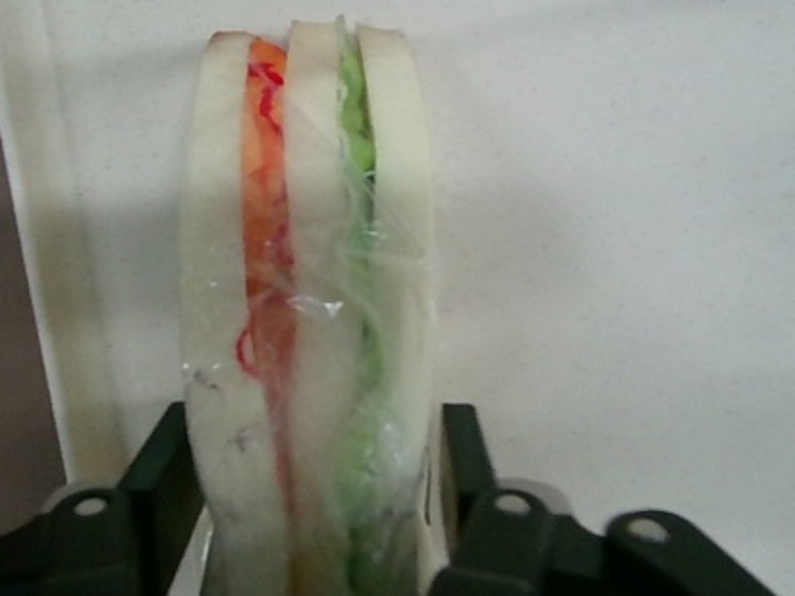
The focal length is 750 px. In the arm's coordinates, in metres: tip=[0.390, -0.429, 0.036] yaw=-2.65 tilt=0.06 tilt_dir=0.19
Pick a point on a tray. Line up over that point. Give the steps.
Tray: pixel (685, 112)
Going straight down, the gripper lands at: (325, 436)
Offset right in the picture ~ 0.086 m
Offset up in the picture ~ 0.069 m
Picture right, in the arm's axes = (cos(yaw), sin(yaw)) = (cos(-2.65), sin(-2.65)) = (-0.882, -0.472)
Picture up, in the arm's axes = (-sin(yaw), cos(yaw)) = (0.472, -0.882)
Move = offset right * picture right + offset up * picture up = 0.086 * (-0.882, -0.472) + 0.069 * (0.472, -0.882) = (-0.043, -0.101) m
Goal = tip + move = (0.390, -0.429) + (-0.043, -0.101) = (0.347, -0.530) m
Distance to move = sqrt((-0.043)**2 + (-0.101)**2) = 0.110 m
Already lined up (within 0.02 m)? 0.110 >= 0.02, so no
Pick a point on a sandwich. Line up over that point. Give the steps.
Sandwich: pixel (309, 361)
Going straight down, the gripper lands at: (325, 436)
Offset right in the picture ~ 0.001 m
Offset up in the picture ~ 0.028 m
Picture right, in the arm's axes = (cos(yaw), sin(yaw)) = (cos(-2.65), sin(-2.65)) = (-0.882, -0.472)
Picture up, in the arm's axes = (-sin(yaw), cos(yaw)) = (0.472, -0.882)
Move = offset right * picture right + offset up * picture up = 0.001 * (-0.882, -0.472) + 0.028 * (0.472, -0.882) = (0.012, -0.025) m
Goal = tip + move = (0.390, -0.429) + (0.012, -0.025) = (0.402, -0.454) m
Distance to move = sqrt(0.012**2 + (-0.025)**2) = 0.028 m
Already lined up (within 0.02 m)? 0.028 >= 0.02, so no
